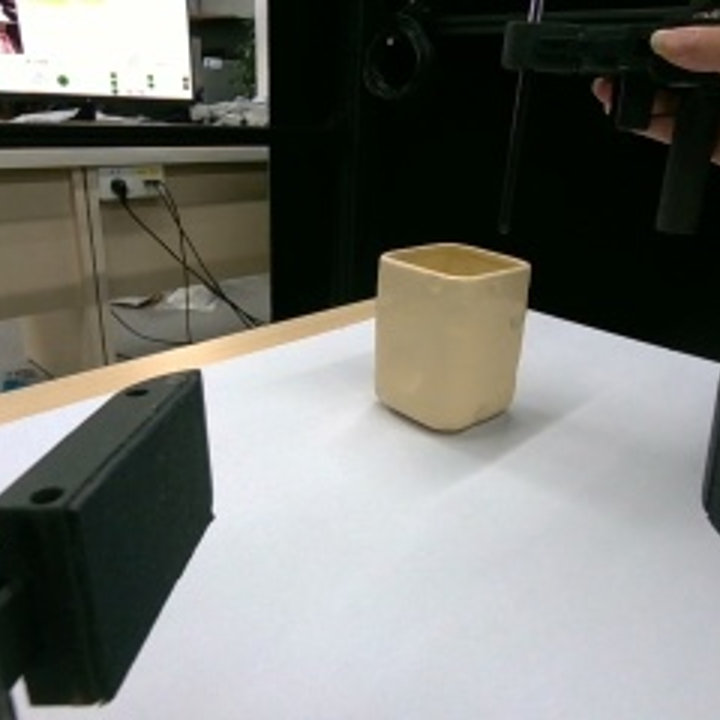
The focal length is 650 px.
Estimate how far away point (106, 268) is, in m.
1.649
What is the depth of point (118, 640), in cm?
7.3
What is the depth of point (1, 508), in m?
0.064
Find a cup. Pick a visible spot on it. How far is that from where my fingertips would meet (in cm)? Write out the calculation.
Where the fingertips would meet: pixel (467, 396), depth ≈ 11.2 cm
Cup: pixel (451, 340), depth ≈ 40.8 cm
Forward = object depth - fingertip depth = 40.8 - 11.2 = 29.6 cm
Right of the fingertips ≈ 1.9 cm
Down from the fingertips ≈ -1.8 cm
Total distance = √(forward² + right² + down²) = √(29.6² + 1.9² + (-1.8)²) = 29.7 cm
